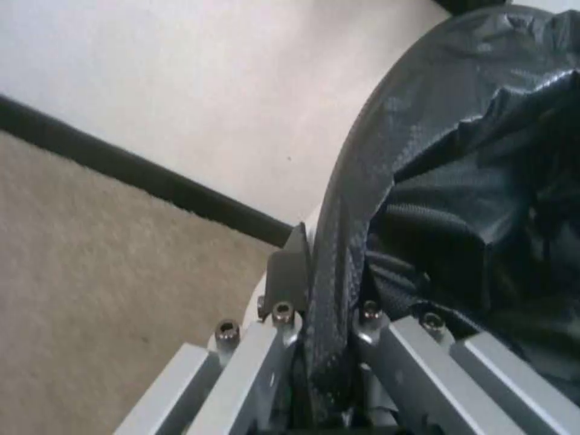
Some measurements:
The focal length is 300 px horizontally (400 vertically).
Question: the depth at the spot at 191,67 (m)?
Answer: 0.416

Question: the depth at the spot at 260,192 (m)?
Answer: 0.564

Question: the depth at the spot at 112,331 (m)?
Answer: 0.418

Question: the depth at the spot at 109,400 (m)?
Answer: 0.379

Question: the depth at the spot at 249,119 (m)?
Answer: 0.468

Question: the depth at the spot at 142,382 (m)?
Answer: 0.408

